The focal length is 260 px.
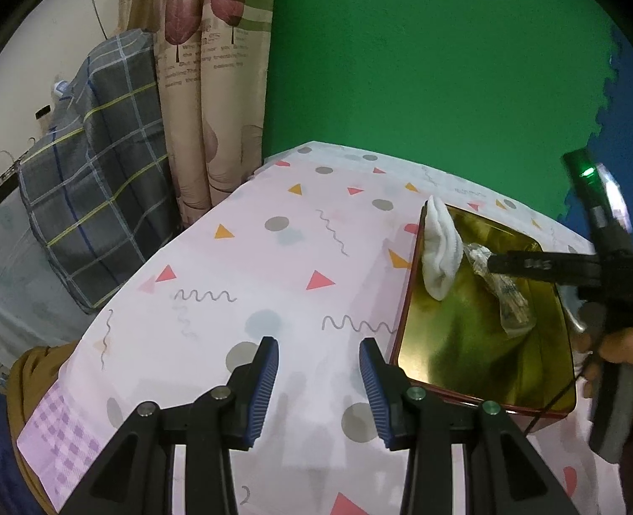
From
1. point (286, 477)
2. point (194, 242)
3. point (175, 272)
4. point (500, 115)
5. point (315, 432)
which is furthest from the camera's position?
point (500, 115)

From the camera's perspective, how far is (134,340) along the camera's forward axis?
7.79 inches

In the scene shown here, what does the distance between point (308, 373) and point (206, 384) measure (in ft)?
0.279

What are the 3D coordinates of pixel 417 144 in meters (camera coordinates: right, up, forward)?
(0.217, 0.248, 0.490)

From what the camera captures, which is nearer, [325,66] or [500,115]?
[500,115]

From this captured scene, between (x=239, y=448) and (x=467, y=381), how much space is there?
0.656 ft

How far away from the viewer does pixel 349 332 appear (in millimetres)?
215

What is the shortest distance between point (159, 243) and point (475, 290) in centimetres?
75.0

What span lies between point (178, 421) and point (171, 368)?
14.9 cm

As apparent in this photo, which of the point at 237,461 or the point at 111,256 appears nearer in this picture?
the point at 237,461

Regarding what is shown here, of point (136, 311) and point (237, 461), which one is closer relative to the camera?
point (237, 461)

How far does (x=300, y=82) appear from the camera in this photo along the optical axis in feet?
1.698

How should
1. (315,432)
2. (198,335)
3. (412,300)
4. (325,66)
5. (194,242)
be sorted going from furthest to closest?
1. (325,66)
2. (194,242)
3. (412,300)
4. (198,335)
5. (315,432)

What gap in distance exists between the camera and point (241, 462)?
0.435 ft

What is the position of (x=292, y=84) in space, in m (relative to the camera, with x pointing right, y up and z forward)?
(-0.059, 0.425, 0.528)

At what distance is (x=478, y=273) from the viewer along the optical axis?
0.843 feet

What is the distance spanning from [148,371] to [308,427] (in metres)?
0.148

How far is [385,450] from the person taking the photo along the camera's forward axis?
0.463 feet

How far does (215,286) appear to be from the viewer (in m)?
0.251

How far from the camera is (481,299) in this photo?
0.241 metres

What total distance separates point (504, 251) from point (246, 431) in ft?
1.180

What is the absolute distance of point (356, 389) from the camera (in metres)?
0.178

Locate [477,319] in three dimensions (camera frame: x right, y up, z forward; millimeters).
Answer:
(166, -61, 222)
